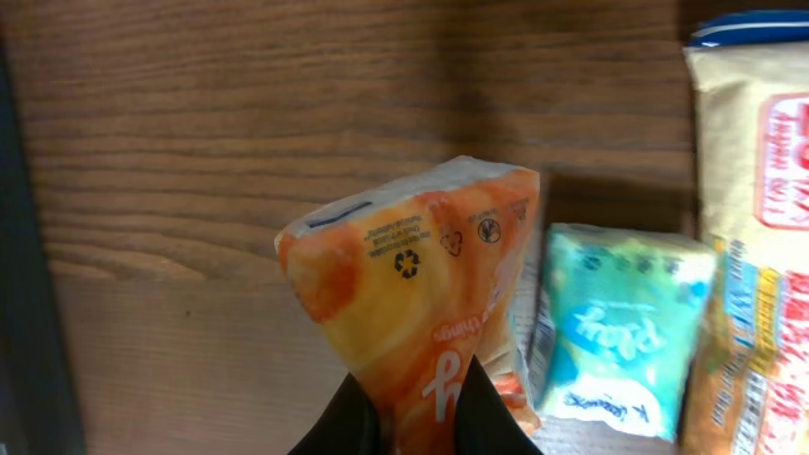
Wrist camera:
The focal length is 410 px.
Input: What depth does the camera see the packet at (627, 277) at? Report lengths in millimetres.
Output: The estimated depth of the packet at (627, 277) from the camera is 135 mm.
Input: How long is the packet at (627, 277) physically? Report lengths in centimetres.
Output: From one end to the other, the packet at (627, 277) is roughly 6.9 cm.
